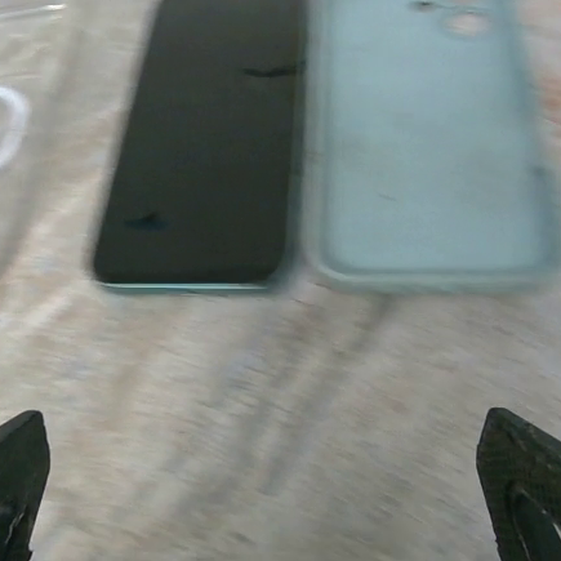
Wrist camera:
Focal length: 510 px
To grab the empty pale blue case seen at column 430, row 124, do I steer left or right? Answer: Right.
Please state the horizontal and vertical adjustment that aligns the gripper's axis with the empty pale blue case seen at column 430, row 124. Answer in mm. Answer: 59 mm to the right; 36 mm up.
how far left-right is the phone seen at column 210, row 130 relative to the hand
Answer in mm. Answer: 19 mm to the left.
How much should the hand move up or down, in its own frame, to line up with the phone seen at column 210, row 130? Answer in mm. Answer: 32 mm up.
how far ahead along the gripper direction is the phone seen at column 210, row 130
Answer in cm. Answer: 11.6 cm.
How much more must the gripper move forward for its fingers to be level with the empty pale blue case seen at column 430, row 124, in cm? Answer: 11.2 cm.
